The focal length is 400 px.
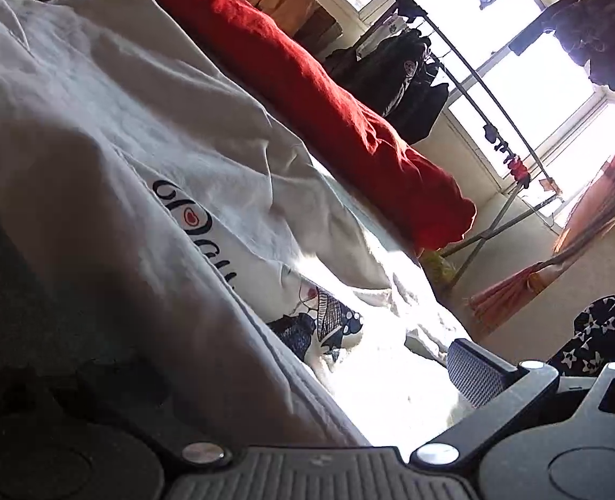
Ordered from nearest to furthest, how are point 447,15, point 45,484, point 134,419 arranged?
1. point 45,484
2. point 134,419
3. point 447,15

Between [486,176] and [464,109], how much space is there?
1.629 ft

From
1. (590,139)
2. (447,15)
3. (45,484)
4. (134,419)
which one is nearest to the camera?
(45,484)

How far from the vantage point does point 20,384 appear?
0.220 ft

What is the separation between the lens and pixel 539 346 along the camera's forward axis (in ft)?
5.104

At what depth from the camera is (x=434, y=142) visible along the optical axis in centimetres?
253.0

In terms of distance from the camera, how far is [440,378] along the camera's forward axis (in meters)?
0.511

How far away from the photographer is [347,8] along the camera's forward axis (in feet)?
7.485

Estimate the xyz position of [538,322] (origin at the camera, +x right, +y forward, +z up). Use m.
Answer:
(1.100, 1.651, -0.351)

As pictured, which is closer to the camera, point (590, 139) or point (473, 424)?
point (473, 424)

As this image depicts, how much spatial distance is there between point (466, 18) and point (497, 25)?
0.247m

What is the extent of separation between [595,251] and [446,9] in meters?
1.749

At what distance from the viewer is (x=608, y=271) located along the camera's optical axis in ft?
4.709

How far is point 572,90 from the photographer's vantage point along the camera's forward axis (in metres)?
2.483

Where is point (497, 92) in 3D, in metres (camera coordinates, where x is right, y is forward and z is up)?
(1.381, 2.510, 1.150)

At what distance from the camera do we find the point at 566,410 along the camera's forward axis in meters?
0.073

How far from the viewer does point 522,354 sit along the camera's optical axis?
5.287 feet

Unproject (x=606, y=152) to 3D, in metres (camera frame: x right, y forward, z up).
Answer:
(2.164, 2.230, 0.708)

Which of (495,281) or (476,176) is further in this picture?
(476,176)

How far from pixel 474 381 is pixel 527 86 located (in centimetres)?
312.3

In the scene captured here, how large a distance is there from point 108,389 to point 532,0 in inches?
125.37

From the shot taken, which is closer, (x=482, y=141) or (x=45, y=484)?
(x=45, y=484)

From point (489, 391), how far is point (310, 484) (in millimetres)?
68
